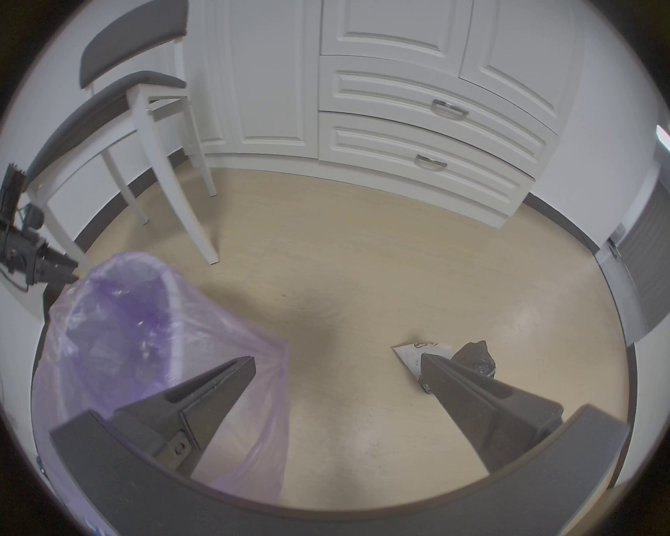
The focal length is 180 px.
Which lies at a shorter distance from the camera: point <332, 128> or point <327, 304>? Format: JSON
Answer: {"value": "point <327, 304>"}
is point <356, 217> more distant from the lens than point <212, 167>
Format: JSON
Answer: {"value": false}
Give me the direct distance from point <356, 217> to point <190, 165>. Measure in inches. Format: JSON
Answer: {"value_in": 42.7}
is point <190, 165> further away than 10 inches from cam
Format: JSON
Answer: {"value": true}
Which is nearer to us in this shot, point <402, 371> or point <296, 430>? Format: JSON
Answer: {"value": "point <296, 430>"}
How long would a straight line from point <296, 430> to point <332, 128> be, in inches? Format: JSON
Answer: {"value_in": 31.3}
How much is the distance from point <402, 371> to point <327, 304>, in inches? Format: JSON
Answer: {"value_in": 7.8}
